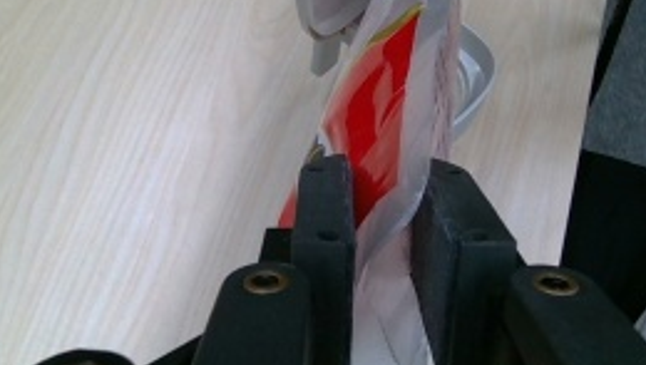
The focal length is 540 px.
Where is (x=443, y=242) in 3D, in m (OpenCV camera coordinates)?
(0.020, 0.010, 0.087)

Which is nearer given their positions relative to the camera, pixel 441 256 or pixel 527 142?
pixel 441 256

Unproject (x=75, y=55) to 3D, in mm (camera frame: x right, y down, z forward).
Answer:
(-186, -95, 417)

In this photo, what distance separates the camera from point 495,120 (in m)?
0.400

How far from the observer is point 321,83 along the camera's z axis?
0.409m

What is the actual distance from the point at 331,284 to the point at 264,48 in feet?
1.178

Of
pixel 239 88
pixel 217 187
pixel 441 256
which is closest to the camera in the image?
pixel 441 256

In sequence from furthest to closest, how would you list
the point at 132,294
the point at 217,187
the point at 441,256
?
the point at 217,187 → the point at 132,294 → the point at 441,256

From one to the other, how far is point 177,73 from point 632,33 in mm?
1129

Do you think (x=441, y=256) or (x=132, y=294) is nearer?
(x=441, y=256)

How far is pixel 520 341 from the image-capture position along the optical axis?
7.1 centimetres

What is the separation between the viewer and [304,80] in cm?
41.0

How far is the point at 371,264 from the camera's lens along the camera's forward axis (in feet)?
0.349

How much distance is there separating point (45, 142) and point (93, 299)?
12.1 centimetres

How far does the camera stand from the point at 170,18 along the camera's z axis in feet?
1.409

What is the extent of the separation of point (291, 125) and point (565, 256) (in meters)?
0.251

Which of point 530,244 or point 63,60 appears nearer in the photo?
point 530,244

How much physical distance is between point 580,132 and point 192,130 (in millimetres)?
286

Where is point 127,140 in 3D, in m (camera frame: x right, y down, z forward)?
(-0.139, -0.030, 0.392)

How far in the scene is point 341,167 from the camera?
0.388 feet

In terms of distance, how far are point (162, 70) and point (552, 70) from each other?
299 mm

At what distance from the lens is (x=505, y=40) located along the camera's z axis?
42.5cm

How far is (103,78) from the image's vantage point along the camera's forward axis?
16.14 inches
